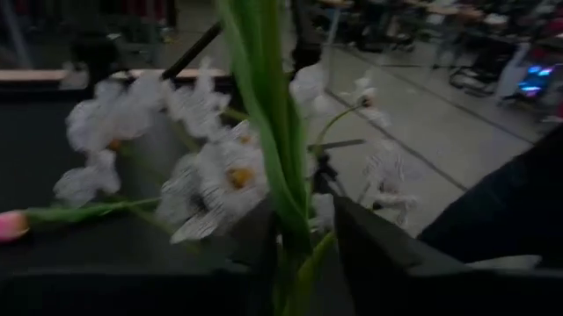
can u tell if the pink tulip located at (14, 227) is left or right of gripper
left

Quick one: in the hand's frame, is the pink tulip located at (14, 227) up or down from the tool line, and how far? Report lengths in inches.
down: 5.8

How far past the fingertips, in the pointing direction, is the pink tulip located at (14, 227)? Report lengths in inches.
8.2

